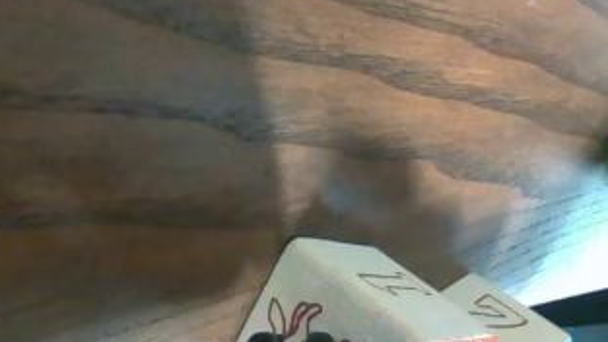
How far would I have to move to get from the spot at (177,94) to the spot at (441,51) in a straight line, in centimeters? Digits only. 5.8
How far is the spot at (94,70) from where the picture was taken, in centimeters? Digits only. 6.9
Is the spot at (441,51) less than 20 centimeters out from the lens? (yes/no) Yes.
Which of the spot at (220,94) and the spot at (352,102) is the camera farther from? spot at (352,102)
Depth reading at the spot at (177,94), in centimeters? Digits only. 7.9
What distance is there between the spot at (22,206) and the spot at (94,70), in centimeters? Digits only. 1.7
